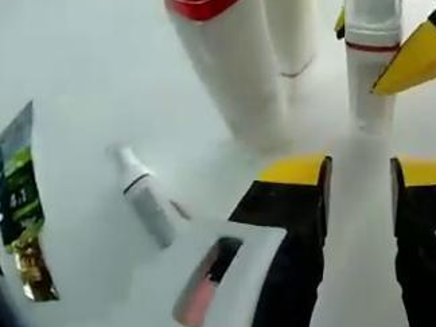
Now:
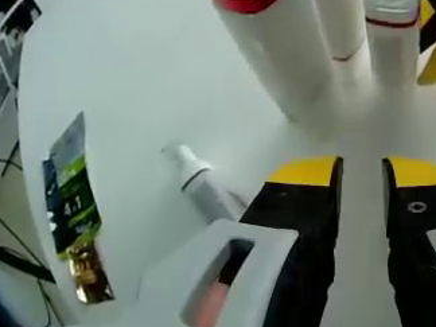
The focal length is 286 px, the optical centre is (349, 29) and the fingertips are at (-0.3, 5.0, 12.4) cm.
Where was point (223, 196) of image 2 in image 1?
[164, 205]
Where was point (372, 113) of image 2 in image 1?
[316, 131]
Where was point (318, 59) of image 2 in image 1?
[266, 74]
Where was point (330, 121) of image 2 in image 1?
[274, 136]
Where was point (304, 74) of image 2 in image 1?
[251, 88]
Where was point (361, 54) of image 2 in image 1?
[310, 72]
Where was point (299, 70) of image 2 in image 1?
[246, 83]
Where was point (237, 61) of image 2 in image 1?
[184, 68]
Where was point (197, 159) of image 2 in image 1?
[139, 164]
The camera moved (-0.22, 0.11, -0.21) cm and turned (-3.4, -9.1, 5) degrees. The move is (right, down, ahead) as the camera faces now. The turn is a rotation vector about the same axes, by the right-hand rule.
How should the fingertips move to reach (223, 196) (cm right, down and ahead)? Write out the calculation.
In image 1: (164, 205)
Lens distortion: too large to triangulate
Depth: about 13.8 cm
Right of the camera: about -7.6 cm
Down from the camera: about 10.0 cm
Offset = (right, down, depth) - fingertips = (-7.6, 10.0, 13.8) - (-0.3, 5.0, 12.4) = (-7.3, 5.0, 1.4) cm
Between the fingers? no
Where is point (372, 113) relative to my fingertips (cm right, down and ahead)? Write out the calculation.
In image 1: (316, 131)
Lens distortion: small
With the camera's turn undone = (316, 131) rotated by (3.4, 9.1, -5) degrees = (370, 112)
Disparity in x = 370 - 372 = -2 px, too small to triangulate
Depth: about 19.7 cm
Right of the camera: about 1.6 cm
Down from the camera: about 6.0 cm
Offset = (right, down, depth) - fingertips = (1.6, 6.0, 19.7) - (-0.3, 5.0, 12.4) = (1.9, 1.0, 7.3) cm
Between the fingers? no
